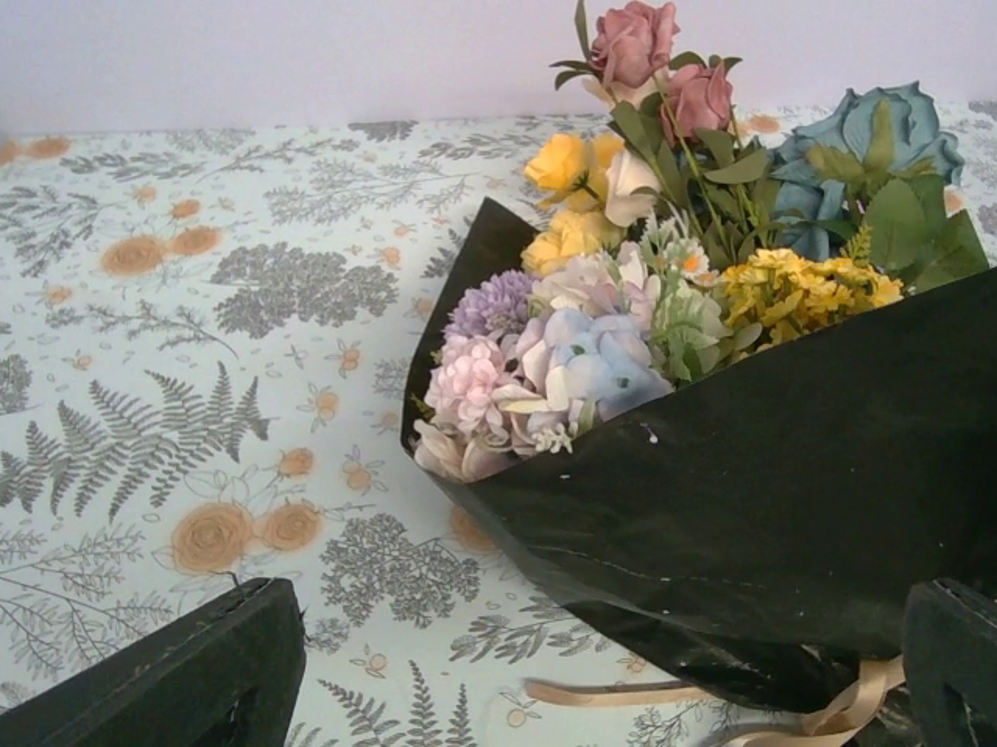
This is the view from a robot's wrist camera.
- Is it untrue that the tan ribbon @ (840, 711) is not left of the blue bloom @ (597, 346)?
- No.
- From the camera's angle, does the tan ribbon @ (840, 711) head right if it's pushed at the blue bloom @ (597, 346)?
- No.
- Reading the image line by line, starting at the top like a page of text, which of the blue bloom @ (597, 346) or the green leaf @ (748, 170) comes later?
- The blue bloom.
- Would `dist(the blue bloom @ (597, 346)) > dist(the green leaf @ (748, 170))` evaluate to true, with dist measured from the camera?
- No.
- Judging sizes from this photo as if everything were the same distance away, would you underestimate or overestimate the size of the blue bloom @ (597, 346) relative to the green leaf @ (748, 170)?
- Overestimate.
